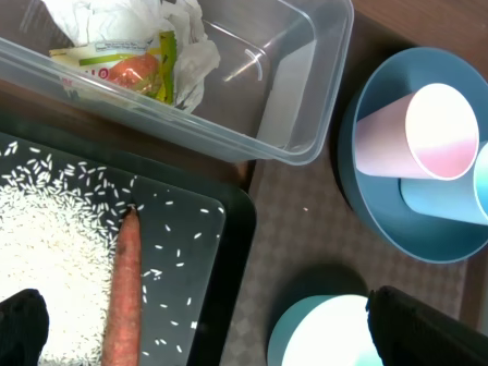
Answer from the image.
Counting only the direction the gripper points, the light-blue cup at (487, 198) is ahead of the jaw tips by 20.6 centimetres.
The fingertips lie closer to one of the carrot at (129, 340) and the pink cup at (440, 127): the carrot.
Taken left-right from the claw, the light-blue cup at (487, 198) is located 25.4 centimetres to the right.
